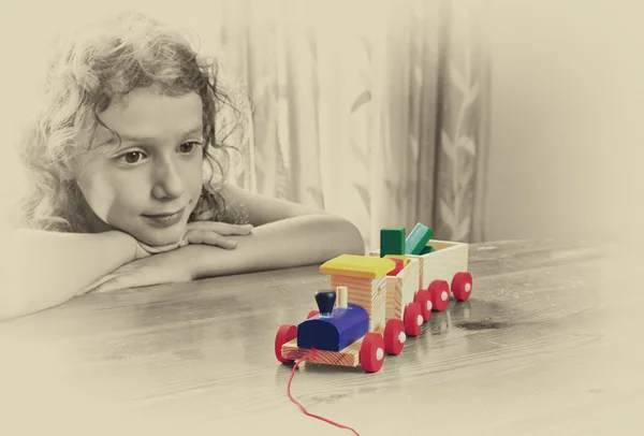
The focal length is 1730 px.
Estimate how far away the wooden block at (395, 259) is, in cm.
141.6
